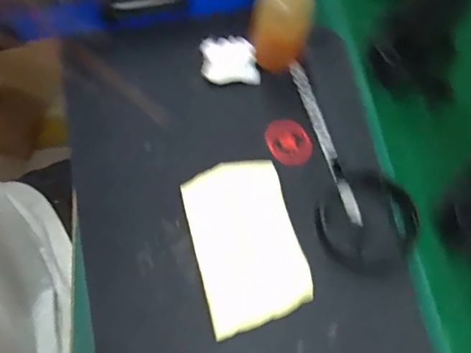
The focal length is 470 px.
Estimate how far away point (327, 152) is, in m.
0.534
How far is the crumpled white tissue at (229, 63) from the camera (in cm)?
56.7
